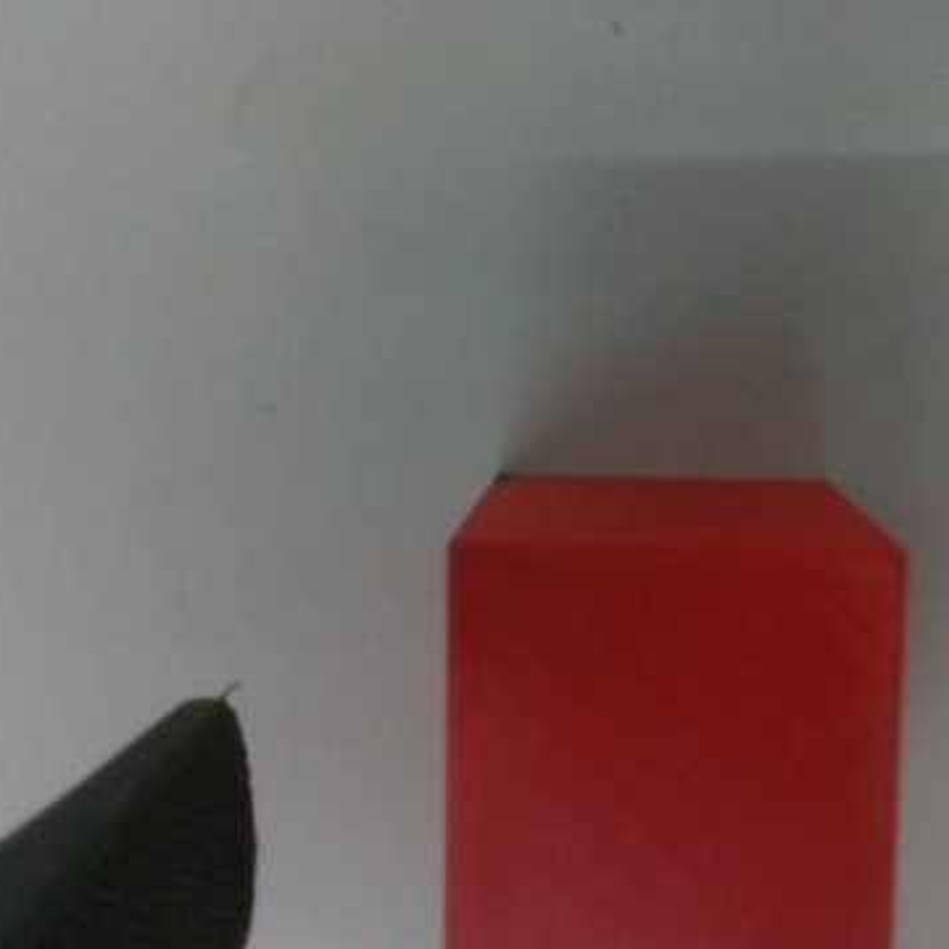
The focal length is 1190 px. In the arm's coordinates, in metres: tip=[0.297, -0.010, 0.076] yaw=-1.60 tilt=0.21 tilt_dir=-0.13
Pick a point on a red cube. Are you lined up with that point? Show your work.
Red cube: pixel (670, 713)
Where the gripper would land: (604, 733)
Error right in the image ≈ 0.007 m
Error up in the image ≈ 0.002 m
Image right, in the arm's axes = (cos(yaw), sin(yaw)) = (cos(-1.60), sin(-1.60)) = (-0.029, -1.000)
Image up, in the arm's axes = (-sin(yaw), cos(yaw)) = (1.000, -0.029)
Move = error right × image right + error up × image up = 0.007 × (-0.029, -1.000) + 0.002 × (1.000, -0.029) = (0.002, -0.007) m
Goal = tip + move = (0.297, -0.010) + (0.002, -0.007) = (0.299, -0.017) m
Length of the move = √(0.002² + (-0.007)²) = 0.007 m
Lined up (within 0.02 m)? 0.007 < 0.02, so yes
